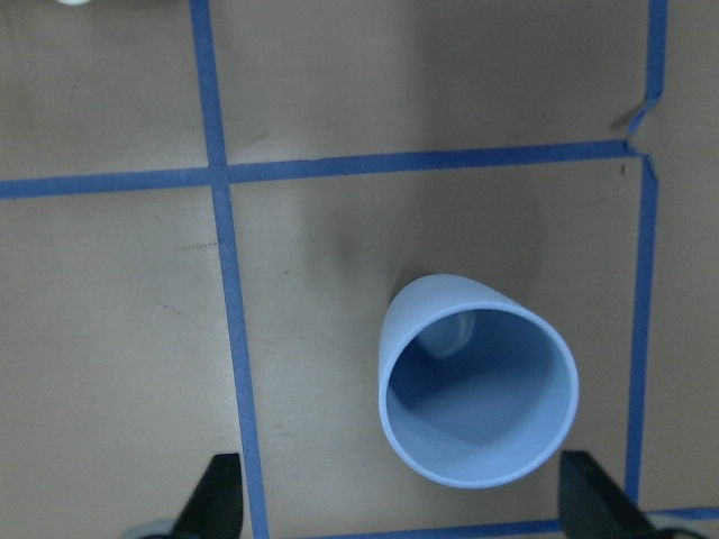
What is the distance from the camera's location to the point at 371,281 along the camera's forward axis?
29.0 cm

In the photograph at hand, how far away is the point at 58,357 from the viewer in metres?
0.29

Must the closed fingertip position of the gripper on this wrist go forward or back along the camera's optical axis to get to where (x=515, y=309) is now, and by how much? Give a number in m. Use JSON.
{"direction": "forward", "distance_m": 0.044}

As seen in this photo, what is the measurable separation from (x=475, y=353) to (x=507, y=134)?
11.9cm

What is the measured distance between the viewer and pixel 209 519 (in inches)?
4.55

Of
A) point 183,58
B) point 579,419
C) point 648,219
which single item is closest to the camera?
point 183,58

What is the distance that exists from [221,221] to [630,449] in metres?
0.28

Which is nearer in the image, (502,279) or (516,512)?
(502,279)

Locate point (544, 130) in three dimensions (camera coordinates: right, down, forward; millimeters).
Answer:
(95, -73, 274)

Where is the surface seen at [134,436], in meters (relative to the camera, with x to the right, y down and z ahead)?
(-0.136, 0.099, 0.307)

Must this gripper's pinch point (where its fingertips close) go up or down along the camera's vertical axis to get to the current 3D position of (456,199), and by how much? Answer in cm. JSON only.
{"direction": "up", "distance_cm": 9.6}

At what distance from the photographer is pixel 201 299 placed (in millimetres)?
289

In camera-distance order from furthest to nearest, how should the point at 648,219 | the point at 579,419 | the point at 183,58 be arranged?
the point at 579,419 > the point at 648,219 > the point at 183,58

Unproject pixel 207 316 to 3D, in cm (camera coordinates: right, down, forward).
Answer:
(-8.8, 2.7, 29.2)

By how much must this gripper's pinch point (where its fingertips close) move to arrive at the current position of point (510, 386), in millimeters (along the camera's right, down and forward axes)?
(59, -1, 91)

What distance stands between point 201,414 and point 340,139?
0.18 metres

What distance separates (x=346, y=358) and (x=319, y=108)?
0.14 meters

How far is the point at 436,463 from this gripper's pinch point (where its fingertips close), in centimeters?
6.1

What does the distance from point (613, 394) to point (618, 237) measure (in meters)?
0.10

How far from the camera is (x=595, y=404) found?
312 millimetres

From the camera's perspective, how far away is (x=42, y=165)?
0.27 meters

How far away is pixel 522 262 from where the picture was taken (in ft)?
0.95

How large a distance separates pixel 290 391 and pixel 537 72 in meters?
0.22

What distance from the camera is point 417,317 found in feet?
0.69

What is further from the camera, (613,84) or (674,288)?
(674,288)

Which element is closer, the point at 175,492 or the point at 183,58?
the point at 183,58

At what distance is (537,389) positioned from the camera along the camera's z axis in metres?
0.23
